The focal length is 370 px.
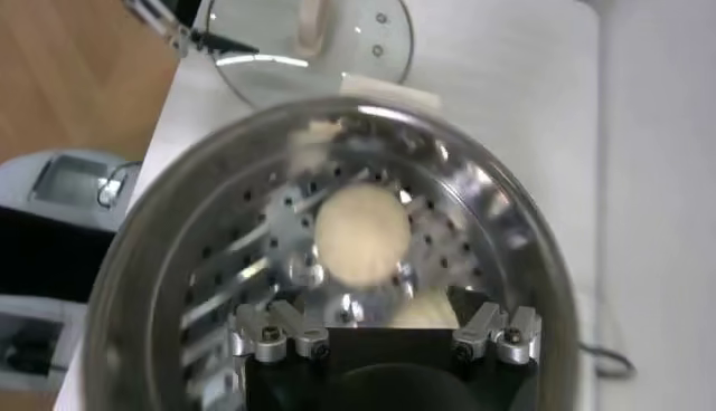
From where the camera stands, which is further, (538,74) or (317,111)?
(538,74)

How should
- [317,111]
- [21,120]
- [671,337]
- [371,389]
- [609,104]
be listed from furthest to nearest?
[21,120]
[609,104]
[671,337]
[317,111]
[371,389]

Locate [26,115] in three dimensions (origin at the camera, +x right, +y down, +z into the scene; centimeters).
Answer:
(-94.2, -27.3, 102.8)

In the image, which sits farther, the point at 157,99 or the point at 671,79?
the point at 157,99

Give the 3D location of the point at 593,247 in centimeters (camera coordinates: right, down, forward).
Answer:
(32.9, 5.0, 51.8)

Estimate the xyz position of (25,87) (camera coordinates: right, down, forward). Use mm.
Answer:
(-958, -356, 1042)

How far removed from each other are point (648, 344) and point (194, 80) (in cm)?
63.0

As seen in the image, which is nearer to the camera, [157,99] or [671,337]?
[671,337]

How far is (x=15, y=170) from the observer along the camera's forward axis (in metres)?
0.918

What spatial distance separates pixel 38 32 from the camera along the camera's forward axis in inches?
42.42

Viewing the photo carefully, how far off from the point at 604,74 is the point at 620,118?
0.336 feet

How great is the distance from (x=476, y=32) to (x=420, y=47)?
0.102 m

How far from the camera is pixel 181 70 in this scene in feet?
1.578

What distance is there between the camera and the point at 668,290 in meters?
0.391

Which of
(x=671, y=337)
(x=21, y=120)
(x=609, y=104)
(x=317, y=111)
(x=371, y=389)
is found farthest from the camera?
(x=21, y=120)

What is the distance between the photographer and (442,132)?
27.4 centimetres

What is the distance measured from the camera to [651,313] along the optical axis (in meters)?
0.406

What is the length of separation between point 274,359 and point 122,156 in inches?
44.54

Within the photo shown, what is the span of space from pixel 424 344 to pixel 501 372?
0.031 m

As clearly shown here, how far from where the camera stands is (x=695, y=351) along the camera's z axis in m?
0.353

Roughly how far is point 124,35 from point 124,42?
0.027m

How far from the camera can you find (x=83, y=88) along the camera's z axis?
41.96 inches

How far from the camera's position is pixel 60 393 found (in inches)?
15.33
